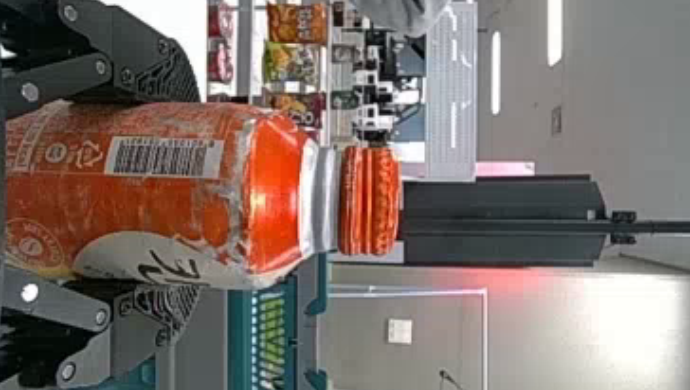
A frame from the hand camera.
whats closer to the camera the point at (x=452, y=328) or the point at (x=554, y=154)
The point at (x=452, y=328).
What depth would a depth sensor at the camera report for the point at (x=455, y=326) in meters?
2.19 m.
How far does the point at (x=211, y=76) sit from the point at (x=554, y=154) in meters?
3.48 m.
